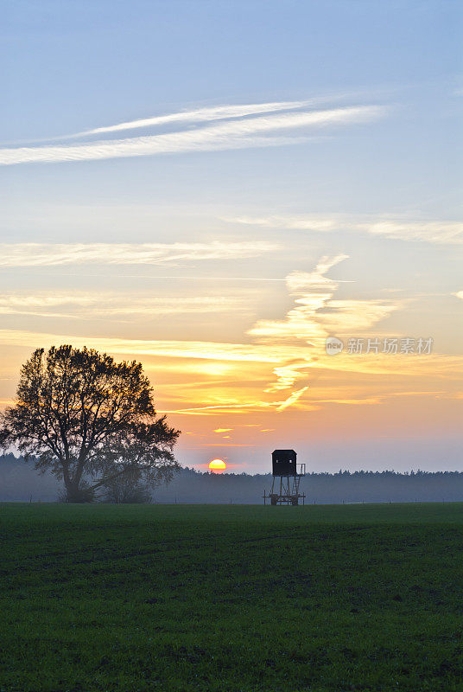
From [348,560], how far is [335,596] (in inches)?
338

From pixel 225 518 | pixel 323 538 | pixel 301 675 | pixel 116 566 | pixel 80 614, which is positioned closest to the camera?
pixel 301 675

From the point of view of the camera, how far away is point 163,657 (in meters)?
25.3

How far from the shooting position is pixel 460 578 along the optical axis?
124ft

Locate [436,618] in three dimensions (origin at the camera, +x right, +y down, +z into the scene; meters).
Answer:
(8.89, 11.77, 30.53)

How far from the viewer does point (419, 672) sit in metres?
24.0

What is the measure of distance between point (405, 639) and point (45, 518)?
46.4 m

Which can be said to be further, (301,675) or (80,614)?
(80,614)

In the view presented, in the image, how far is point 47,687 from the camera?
880 inches

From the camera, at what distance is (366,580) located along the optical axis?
38.1 metres

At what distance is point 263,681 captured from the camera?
2339cm

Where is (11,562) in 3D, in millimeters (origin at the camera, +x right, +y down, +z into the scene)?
(-13556, 13343, 43469)

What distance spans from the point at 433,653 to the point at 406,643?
1.40 m

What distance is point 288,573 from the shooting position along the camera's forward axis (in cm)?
4028

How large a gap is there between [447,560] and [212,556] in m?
14.5

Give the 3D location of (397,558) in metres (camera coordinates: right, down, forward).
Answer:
(10.30, 13.13, 43.66)

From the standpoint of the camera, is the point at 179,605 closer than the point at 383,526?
Yes

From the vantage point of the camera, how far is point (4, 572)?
134 feet

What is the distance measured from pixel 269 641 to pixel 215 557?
1781cm

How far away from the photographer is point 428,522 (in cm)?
6088

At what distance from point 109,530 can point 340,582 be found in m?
25.0

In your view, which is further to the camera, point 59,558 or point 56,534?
point 56,534

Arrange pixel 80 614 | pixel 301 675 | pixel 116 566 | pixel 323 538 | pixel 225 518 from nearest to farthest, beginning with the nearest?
1. pixel 301 675
2. pixel 80 614
3. pixel 116 566
4. pixel 323 538
5. pixel 225 518
